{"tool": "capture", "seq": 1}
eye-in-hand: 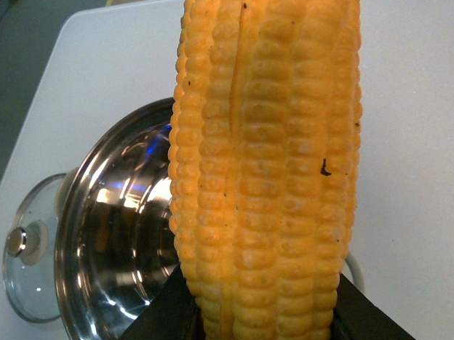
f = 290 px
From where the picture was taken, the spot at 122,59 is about 52.1 centimetres away.
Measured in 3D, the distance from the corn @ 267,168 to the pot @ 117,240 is 29.8 centimetres.
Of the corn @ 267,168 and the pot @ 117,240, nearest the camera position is the corn.
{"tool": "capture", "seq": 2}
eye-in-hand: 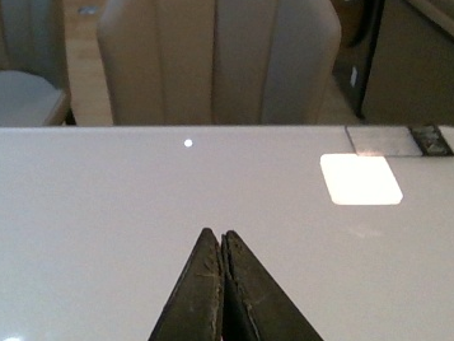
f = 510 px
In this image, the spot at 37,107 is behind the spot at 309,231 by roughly 71.2 centimetres.
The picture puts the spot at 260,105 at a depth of 111.3 centimetres.
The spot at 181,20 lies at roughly 100.0 centimetres from the camera.
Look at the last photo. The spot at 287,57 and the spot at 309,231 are 51.0 centimetres apart.
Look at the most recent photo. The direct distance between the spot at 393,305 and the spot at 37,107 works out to 108.2 centimetres.
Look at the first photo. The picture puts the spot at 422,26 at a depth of 33.4 centimetres.
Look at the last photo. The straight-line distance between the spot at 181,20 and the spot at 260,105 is 25.3 centimetres.
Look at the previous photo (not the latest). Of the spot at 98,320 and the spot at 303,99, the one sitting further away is the spot at 98,320.
